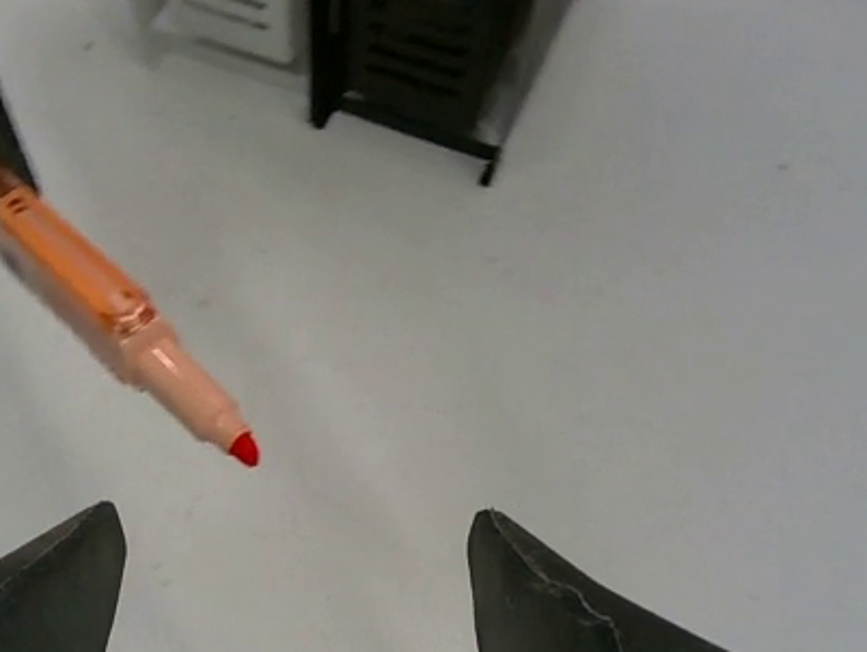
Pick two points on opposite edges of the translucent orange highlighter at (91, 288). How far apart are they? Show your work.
True size ≈ 1.5 cm
Edges: (63, 317), (115, 265)
Apparent size = √((115 − 63)² + (317 − 265)²) = 74 px
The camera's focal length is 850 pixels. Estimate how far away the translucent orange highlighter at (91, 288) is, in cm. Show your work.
Distance from the camera = focal length × true size / apparent size = 850 × 1.5 / 74 = 17.2 cm
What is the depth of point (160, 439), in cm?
40.1
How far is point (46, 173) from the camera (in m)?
0.467
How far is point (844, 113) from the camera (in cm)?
48.5
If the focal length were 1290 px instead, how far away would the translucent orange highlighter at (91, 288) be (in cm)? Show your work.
Distance from the camera = focal length × true size / apparent size = 1290 × 1.5 / 74 = 26.1 cm
